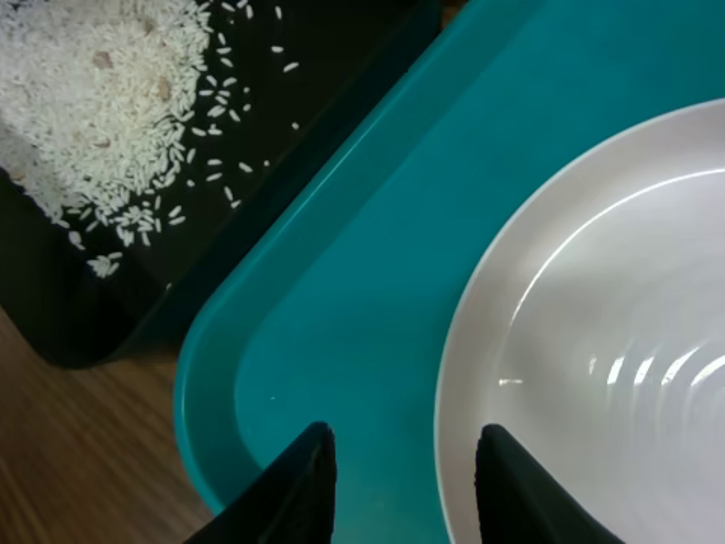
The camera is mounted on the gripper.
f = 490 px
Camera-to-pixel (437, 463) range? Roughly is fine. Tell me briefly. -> The distance from the camera to pixel (437, 463) is 15 cm.
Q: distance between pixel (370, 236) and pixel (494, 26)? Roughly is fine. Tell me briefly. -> From pixel (370, 236) to pixel (494, 26) it is 9 cm.
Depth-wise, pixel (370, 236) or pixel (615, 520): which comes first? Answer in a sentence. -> Between pixel (370, 236) and pixel (615, 520), the lens is nearest to pixel (615, 520).
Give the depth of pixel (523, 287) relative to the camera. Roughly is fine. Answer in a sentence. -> The distance from the camera to pixel (523, 287) comes out to 16 cm.
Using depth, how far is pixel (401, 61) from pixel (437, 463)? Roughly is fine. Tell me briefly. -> Pixel (401, 61) and pixel (437, 463) are 13 cm apart.
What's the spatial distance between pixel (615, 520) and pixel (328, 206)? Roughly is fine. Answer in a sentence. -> Taking depth into account, pixel (615, 520) and pixel (328, 206) are 13 cm apart.
